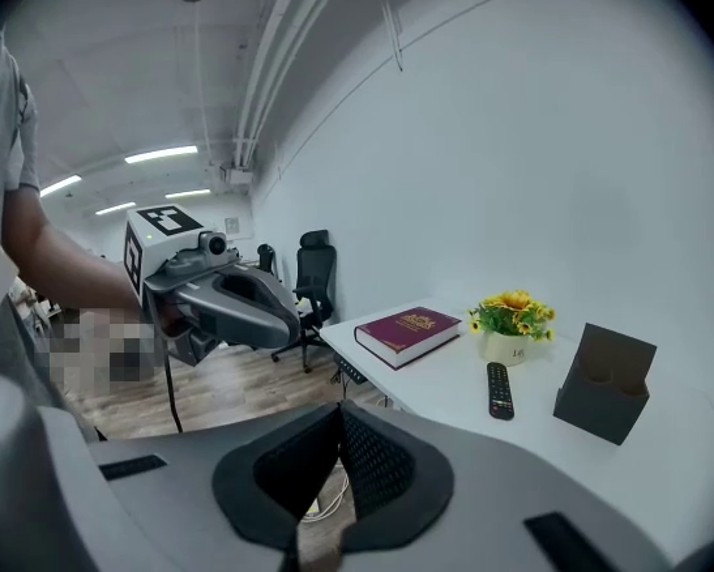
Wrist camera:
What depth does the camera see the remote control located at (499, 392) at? It's about 0.30 m away.
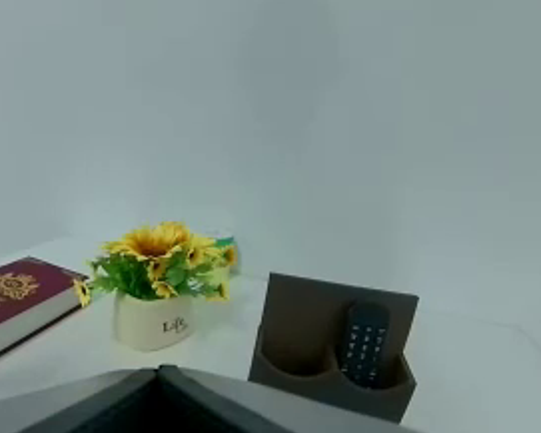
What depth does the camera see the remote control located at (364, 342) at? It's about 0.30 m away.
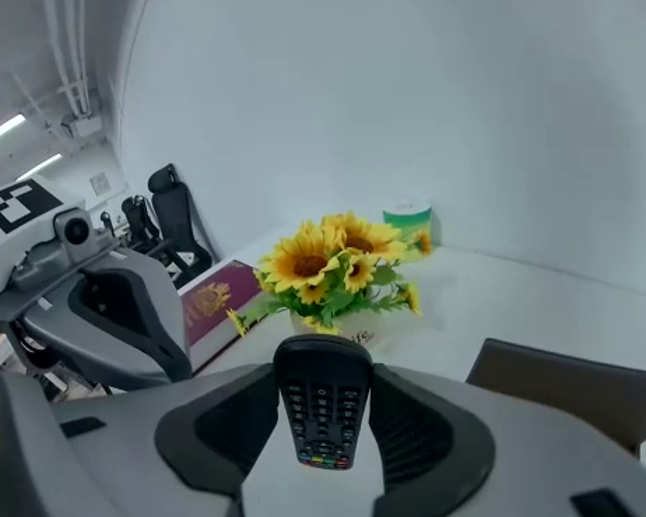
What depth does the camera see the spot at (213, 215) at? It's about 1.17 m away.
